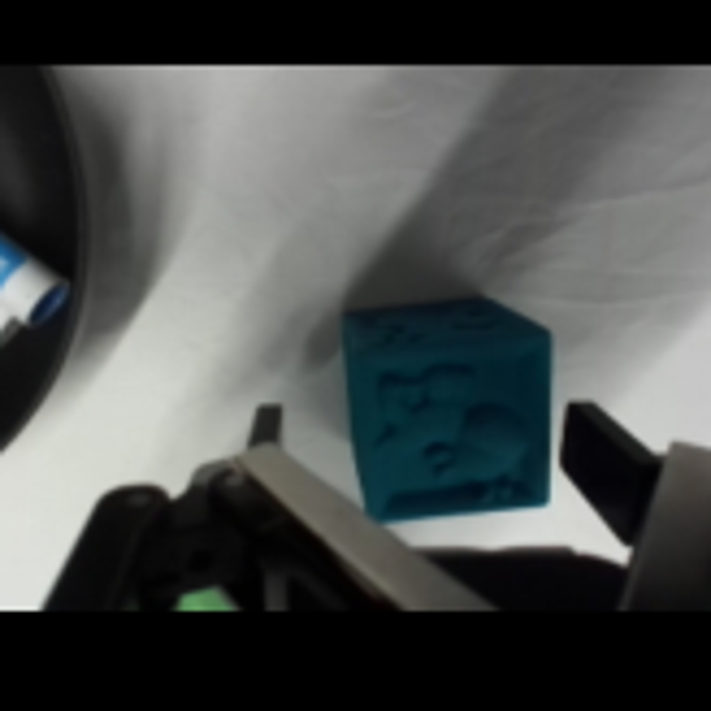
From the camera, point (97,340) is more distant than point (62,331) by 5.9 cm.
Point (574,344) sits 20.4 cm from the camera.
Point (253,331) appears at a camera distance of 19.0 cm.
Point (574,344) lies at a distance from point (574,114) of about 8.1 cm.
